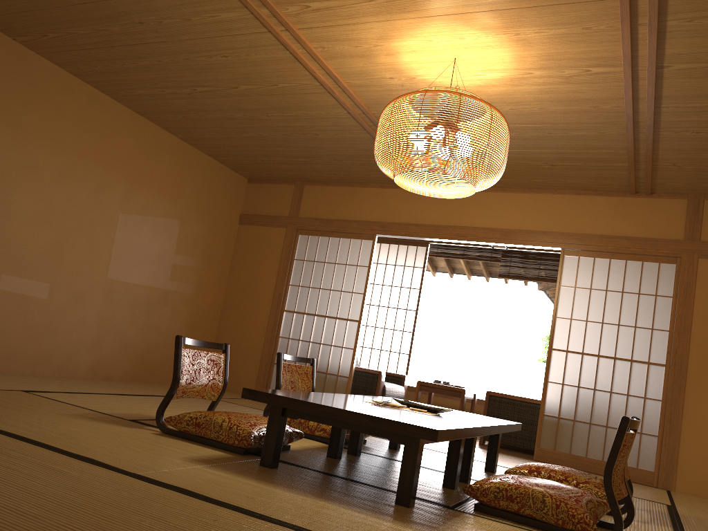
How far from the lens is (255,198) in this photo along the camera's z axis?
7296 millimetres

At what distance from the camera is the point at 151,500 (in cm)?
205

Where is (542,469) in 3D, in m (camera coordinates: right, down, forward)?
(1.09, 1.11, 3.53)

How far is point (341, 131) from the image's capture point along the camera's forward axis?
531 centimetres

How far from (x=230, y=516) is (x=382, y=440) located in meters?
2.95

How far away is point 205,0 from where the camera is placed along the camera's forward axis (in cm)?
362

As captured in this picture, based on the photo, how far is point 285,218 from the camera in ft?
23.1

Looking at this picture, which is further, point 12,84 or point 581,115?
point 12,84

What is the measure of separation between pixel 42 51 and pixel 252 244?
3.04 meters

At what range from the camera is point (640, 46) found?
331 cm

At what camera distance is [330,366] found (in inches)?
373

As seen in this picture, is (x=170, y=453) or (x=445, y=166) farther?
(x=445, y=166)

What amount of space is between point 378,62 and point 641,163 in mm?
2340

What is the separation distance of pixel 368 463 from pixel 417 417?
2.53ft

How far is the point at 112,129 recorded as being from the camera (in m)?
5.54

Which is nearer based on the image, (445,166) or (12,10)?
(445,166)

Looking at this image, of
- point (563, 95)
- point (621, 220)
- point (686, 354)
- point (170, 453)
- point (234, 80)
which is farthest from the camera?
point (621, 220)

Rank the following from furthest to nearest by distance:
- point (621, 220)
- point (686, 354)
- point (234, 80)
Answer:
point (621, 220) → point (686, 354) → point (234, 80)

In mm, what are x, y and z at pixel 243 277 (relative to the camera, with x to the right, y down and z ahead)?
(-1293, -2, 7142)

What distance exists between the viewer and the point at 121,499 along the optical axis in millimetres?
1993

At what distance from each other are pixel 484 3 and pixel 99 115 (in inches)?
144

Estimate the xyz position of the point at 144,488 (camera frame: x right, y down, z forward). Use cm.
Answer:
(-74, 75, 218)

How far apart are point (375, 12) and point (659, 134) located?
2.25m
